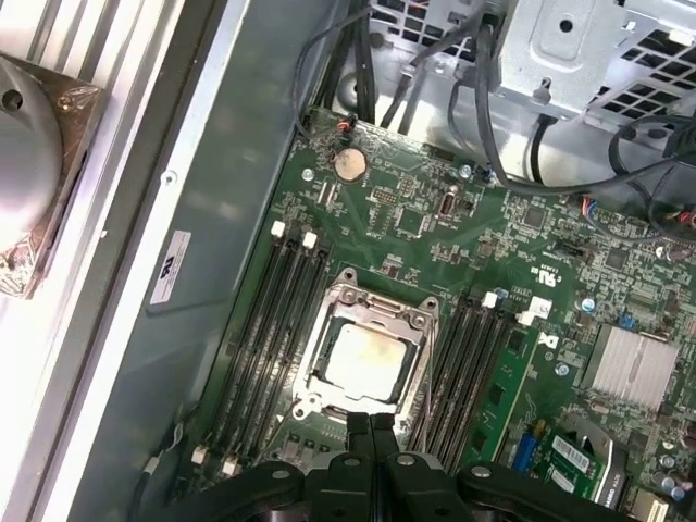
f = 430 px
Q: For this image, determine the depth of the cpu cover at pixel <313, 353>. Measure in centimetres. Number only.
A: 27.2
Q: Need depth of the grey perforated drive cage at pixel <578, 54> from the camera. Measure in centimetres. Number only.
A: 19.4
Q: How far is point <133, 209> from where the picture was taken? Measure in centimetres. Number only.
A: 12.8
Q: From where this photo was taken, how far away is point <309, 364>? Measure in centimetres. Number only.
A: 27.4
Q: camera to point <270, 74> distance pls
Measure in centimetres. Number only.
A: 19.4
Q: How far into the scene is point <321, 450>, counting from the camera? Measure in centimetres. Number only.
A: 27.4
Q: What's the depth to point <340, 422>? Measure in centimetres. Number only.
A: 27.4
